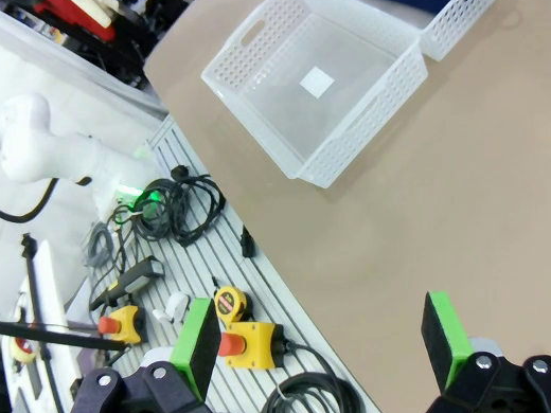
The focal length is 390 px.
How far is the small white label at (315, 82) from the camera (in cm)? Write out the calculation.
Real span ≈ 3.8 cm
Endpoints: (308, 91), (325, 72)
Span in pixels = √((325 − 308)² + (91 − 72)²) = 25 px
Depth = focal length × real span / span in pixels = 390 × 3.8 / 25 = 59.3 cm
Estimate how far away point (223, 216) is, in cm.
75.5
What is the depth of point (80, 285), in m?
2.035
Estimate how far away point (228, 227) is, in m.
0.739
